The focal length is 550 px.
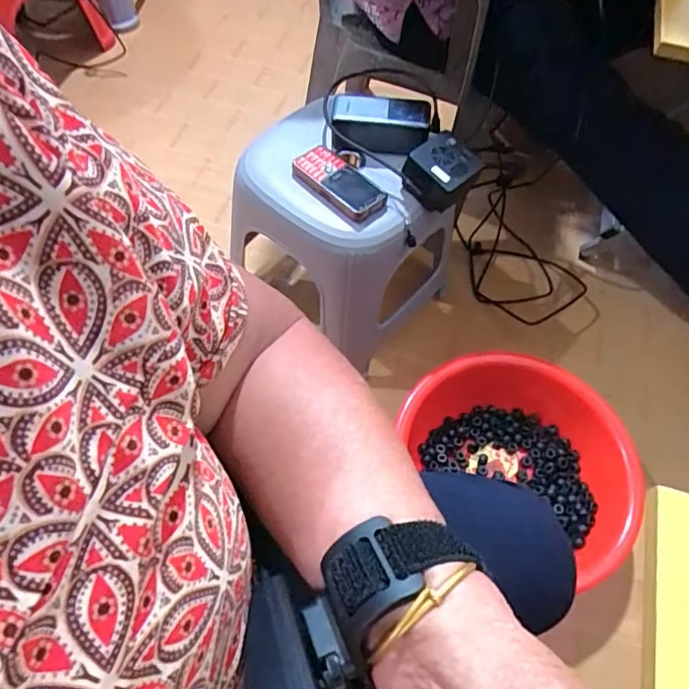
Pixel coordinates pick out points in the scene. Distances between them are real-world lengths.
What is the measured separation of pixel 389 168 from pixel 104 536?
63.2 centimetres

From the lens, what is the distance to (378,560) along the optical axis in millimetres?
193

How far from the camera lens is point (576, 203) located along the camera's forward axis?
1140mm

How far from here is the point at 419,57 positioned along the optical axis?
825 millimetres

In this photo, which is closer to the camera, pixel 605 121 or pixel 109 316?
pixel 109 316

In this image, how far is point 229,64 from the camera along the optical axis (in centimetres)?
127.3

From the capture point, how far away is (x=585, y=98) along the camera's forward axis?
807 mm

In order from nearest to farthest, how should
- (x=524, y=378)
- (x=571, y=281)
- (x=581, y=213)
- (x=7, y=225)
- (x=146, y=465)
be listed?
(x=7, y=225)
(x=146, y=465)
(x=524, y=378)
(x=571, y=281)
(x=581, y=213)

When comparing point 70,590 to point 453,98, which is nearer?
point 70,590

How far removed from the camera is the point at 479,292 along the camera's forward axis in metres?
1.003

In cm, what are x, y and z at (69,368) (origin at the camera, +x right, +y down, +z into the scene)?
(-7.7, 0.7, 15.4)

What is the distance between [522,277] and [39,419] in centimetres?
99.6

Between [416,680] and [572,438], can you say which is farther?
[572,438]

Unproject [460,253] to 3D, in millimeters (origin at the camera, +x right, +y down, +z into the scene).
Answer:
(218, -171, 1038)

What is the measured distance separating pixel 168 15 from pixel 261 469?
54.45 inches

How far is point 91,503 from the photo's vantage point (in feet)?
0.504

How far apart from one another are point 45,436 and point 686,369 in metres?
1.051

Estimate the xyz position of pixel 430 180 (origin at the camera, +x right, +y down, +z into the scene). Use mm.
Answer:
(106, -203, 683)

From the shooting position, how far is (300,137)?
739 mm

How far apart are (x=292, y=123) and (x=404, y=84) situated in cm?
19.8

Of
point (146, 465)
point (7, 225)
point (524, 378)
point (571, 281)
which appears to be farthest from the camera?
point (571, 281)

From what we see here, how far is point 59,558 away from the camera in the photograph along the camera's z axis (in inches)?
5.66

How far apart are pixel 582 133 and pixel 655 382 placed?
43.6cm
